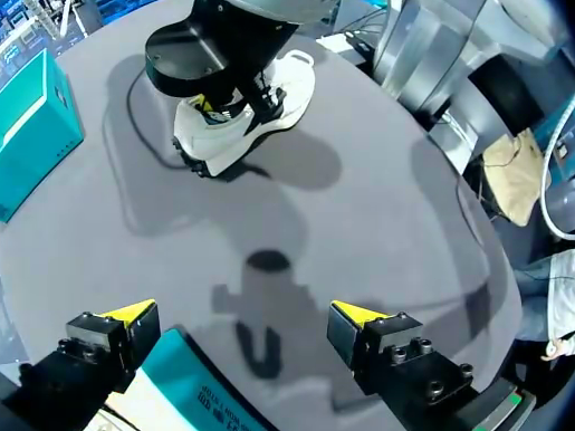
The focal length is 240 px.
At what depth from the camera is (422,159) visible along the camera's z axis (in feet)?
1.39

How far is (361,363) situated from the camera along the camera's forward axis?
7.5 centimetres

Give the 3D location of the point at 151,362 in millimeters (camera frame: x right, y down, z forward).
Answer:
(-120, 137, 159)

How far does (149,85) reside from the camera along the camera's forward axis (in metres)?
0.39

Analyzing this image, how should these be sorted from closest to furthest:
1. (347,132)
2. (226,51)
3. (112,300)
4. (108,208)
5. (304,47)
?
(226,51), (112,300), (108,208), (347,132), (304,47)

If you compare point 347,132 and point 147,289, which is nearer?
point 147,289

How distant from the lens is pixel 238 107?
0.28m

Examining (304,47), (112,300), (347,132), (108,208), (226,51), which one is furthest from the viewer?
(304,47)

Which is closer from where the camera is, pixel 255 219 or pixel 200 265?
pixel 200 265

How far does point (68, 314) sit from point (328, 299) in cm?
42.3

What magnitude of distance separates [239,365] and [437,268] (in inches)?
14.29

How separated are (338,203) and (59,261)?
486mm

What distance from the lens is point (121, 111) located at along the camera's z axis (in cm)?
35.8

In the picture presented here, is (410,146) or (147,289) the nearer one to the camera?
(147,289)

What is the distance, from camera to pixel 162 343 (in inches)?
8.30

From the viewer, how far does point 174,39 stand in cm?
13.2

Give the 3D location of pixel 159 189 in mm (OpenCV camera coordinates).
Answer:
(-196, -42, 325)

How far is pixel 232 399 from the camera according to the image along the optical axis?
24.4 cm

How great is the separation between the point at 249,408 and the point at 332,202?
0.33 meters

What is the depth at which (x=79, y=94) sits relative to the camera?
359mm

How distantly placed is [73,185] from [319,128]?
0.47 m

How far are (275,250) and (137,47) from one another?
0.65 metres

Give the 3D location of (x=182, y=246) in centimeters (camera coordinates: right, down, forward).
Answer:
(-14.6, 4.3, 30.7)
